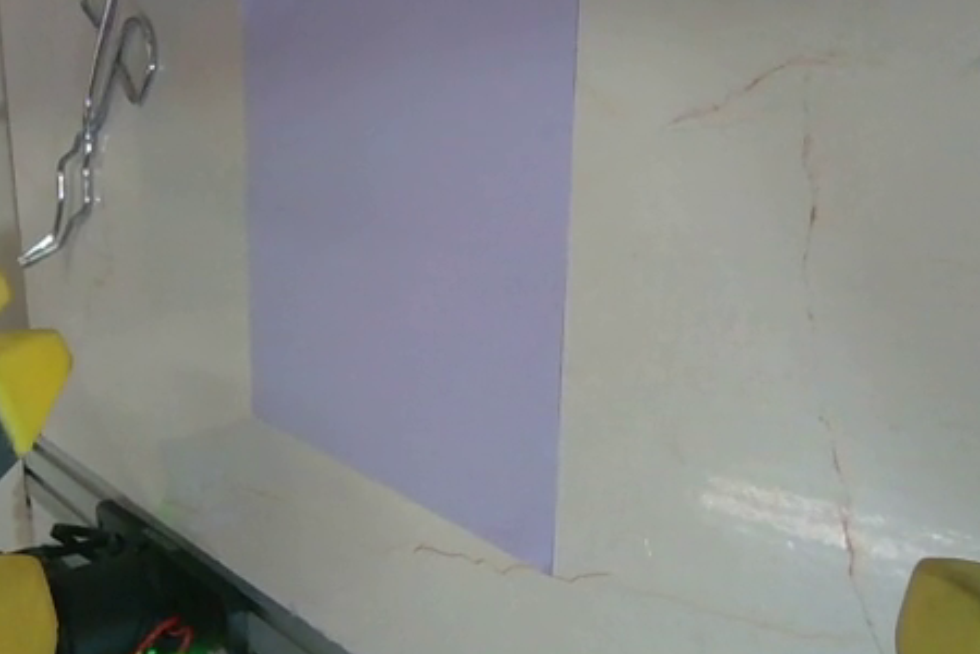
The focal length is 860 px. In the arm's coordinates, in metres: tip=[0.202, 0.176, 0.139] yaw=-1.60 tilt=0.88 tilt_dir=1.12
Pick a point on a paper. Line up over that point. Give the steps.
Paper: at (408, 77)
Where the gripper would land: (930, 395)
Gap right in the picture: about -0.175 m
Gap up in the picture: about 0.078 m
Picture right, in the arm's axes = (cos(yaw), sin(yaw)) = (cos(-1.60), sin(-1.60)) = (-0.029, -1.000)
Picture up, in the arm's axes = (-sin(yaw), cos(yaw)) = (1.000, -0.029)
Move = gap right * picture right + gap up * picture up = -0.175 * (-0.029, -1.000) + 0.078 * (1.000, -0.029) = (0.083, 0.173) m
Target = tip + move = (0.202, 0.176) + (0.083, 0.173) = (0.285, 0.349) m
Length of the move = sqrt(0.083^2 + 0.173^2) = 0.192 m
Already lined up (within 0.02 m)? 0.192 >= 0.02, so no
